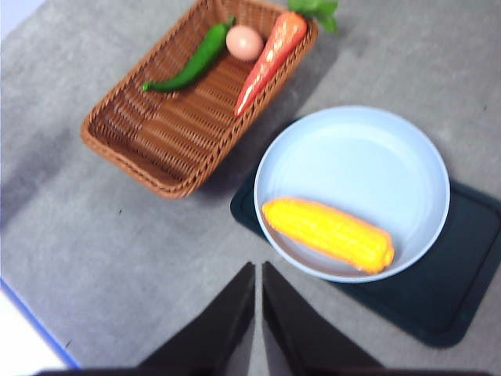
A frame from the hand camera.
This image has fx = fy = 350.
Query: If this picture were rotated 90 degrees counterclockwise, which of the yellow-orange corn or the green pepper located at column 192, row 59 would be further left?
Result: the green pepper
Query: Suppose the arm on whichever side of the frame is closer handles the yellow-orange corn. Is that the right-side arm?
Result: yes
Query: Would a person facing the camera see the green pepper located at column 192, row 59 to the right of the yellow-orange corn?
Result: yes
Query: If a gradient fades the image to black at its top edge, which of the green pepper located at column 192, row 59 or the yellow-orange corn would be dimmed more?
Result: the green pepper
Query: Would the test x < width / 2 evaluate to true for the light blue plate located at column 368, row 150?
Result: no
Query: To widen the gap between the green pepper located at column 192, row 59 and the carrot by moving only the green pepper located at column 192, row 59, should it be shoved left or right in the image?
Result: left
